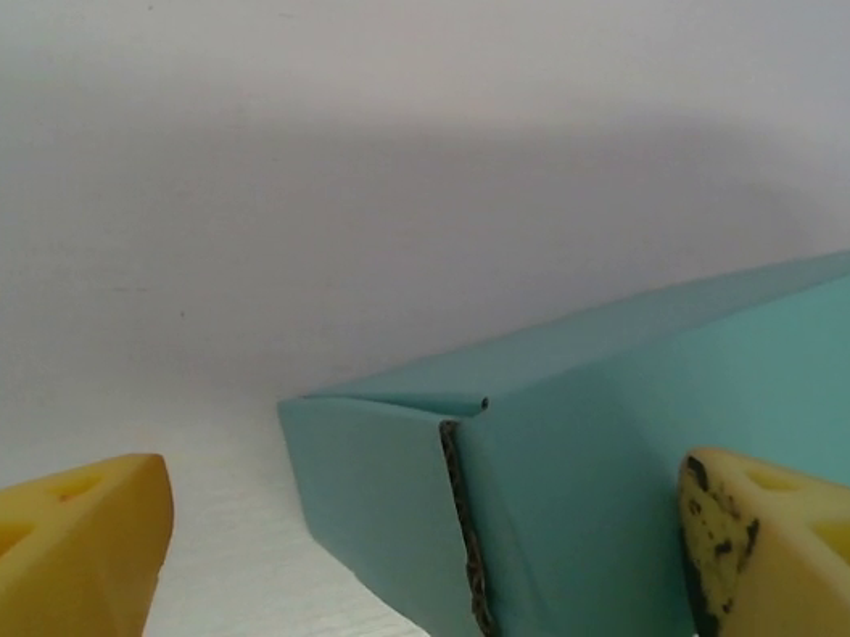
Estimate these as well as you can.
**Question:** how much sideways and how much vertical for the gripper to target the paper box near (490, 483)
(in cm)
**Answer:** 0.9 cm right, 0.9 cm up

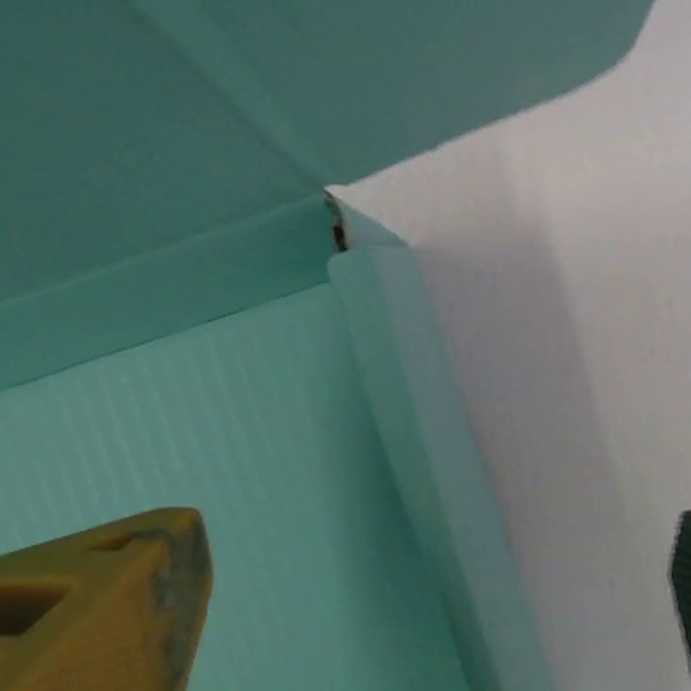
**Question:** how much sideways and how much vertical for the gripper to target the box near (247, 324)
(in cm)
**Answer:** 3.8 cm left, 0.9 cm up

